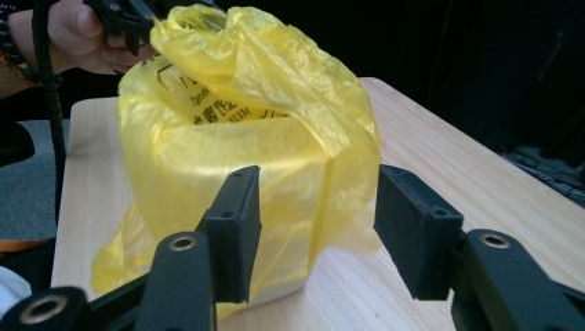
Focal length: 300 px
1. Estimate how far from the lens the spot at x=335, y=33 is. A rough figure will do. Write numbers in words.
one hundred thirty-three centimetres
2. I want to know how far the spot at x=457, y=104 is from the camera. A rough figure will do. Write numbers in words.
one hundred forty-six centimetres
3. distance camera the spot at x=421, y=294
A rough figure will do. Write numbers in words.
eight centimetres
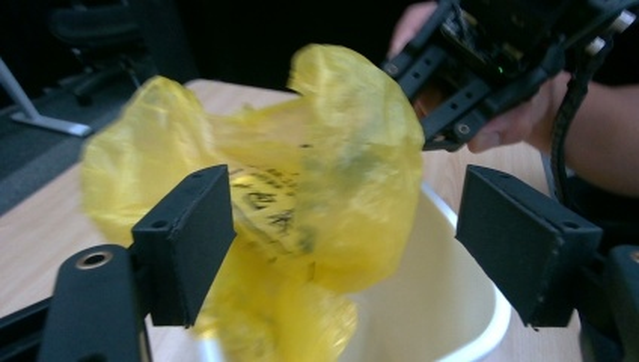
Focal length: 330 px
4. Estimate how far from the lens the spot at x=514, y=319 is. A rough figure will do. Write numbers in words.
twenty-eight centimetres
5. I want to know how far the spot at x=145, y=55 is from the camera. A rough figure will do. Write numbers in words.
one hundred eighty-seven centimetres
6. distance camera the spot at x=64, y=189
A rough figure will do. Write numbers in words.
forty-one centimetres
